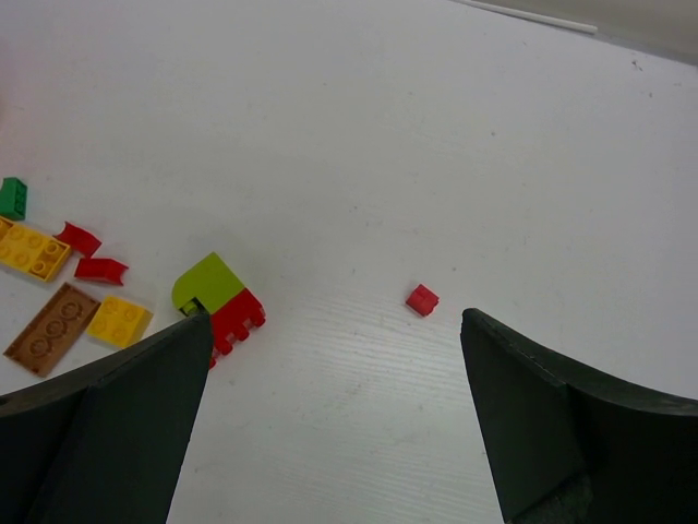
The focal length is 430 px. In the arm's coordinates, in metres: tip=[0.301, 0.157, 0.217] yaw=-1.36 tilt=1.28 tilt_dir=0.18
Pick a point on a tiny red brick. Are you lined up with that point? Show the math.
Tiny red brick: at (422, 299)
Going straight down, the gripper lands at: (321, 390)
Gap right in the image ~ 0.079 m
Gap up in the image ~ 0.069 m
Image right, in the arm's axes = (cos(yaw), sin(yaw)) = (cos(-1.36), sin(-1.36)) = (0.209, -0.978)
Image up, in the arm's axes = (-sin(yaw), cos(yaw)) = (0.978, 0.209)
Move = gap right * image right + gap up * image up = 0.079 * (0.209, -0.978) + 0.069 * (0.978, 0.209) = (0.084, -0.063) m
New position = tip + move = (0.301, 0.157) + (0.084, -0.063) = (0.385, 0.094) m
Distance to move = sqrt(0.084**2 + (-0.063)**2) = 0.105 m
Lined up (within 0.02 m)? 0.105 >= 0.02, so no
